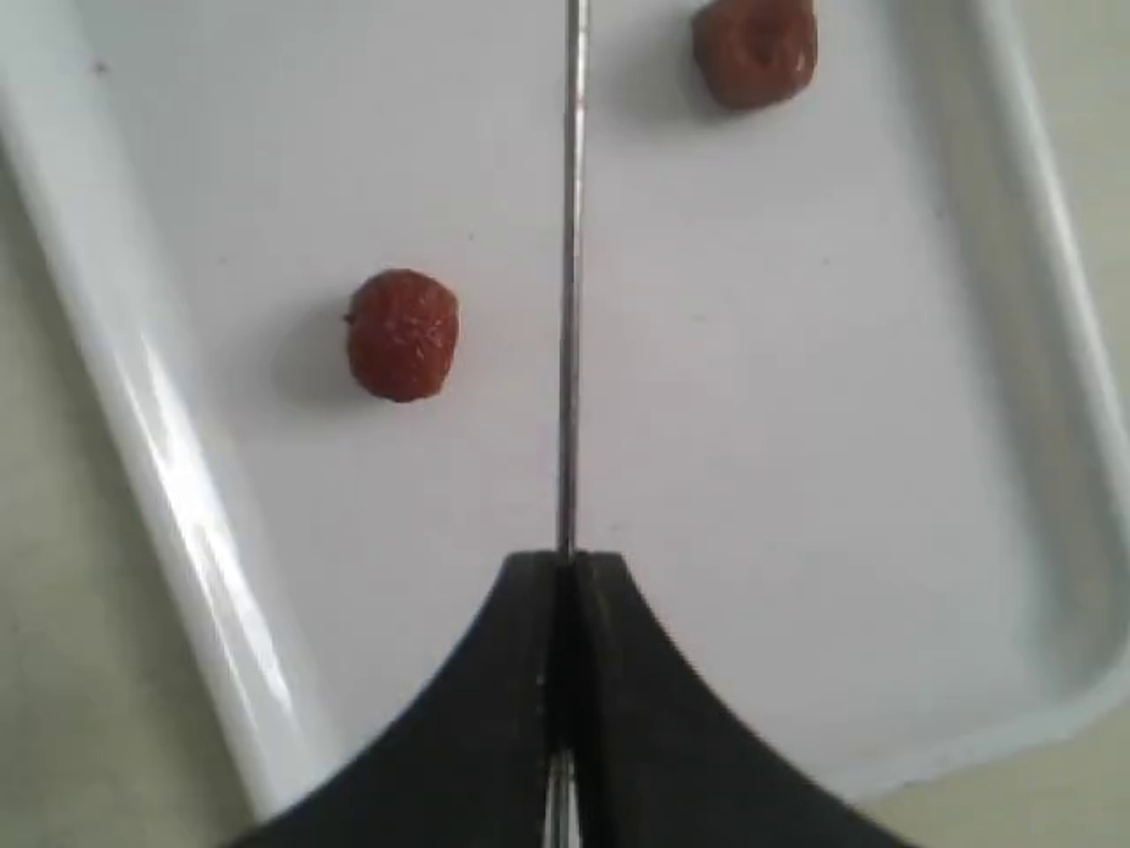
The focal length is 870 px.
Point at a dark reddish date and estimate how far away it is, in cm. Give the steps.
Pixel: (401, 318)
Edges: (402, 271), (402, 401)
Size in the image = 401 - 271 = 130 px
Physical size ≈ 2.6 cm
Distance from the camera = focal length * physical size / size in the image = 870 * 2.6 / 130 = 17.4 cm
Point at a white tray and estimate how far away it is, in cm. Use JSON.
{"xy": [853, 440], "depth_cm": 18.7}
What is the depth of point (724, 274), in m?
0.185
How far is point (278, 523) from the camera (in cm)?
19.2
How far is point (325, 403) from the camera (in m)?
0.190
